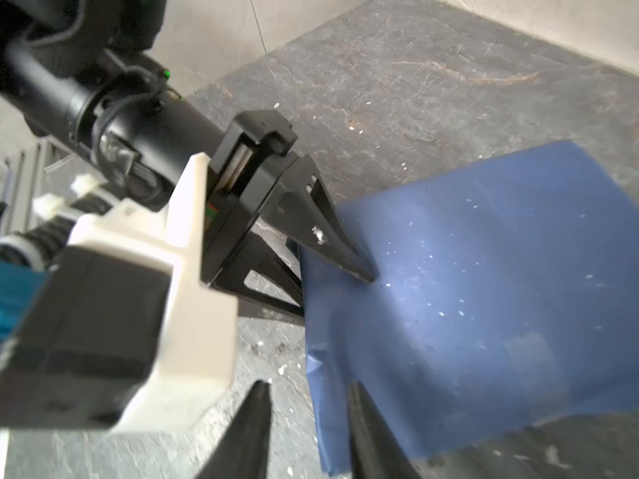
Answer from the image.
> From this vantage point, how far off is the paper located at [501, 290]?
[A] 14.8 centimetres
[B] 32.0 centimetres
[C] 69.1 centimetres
[A] 14.8 centimetres
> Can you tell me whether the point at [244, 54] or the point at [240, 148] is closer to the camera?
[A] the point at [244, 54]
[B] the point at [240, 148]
[B] the point at [240, 148]
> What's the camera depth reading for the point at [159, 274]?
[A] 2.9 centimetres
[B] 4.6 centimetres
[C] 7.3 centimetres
[C] 7.3 centimetres
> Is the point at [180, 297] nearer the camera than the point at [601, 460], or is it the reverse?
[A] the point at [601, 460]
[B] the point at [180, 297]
[B] the point at [180, 297]
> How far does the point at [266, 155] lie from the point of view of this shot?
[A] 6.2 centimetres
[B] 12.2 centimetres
[B] 12.2 centimetres
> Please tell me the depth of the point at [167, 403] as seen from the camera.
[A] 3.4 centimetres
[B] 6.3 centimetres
[B] 6.3 centimetres
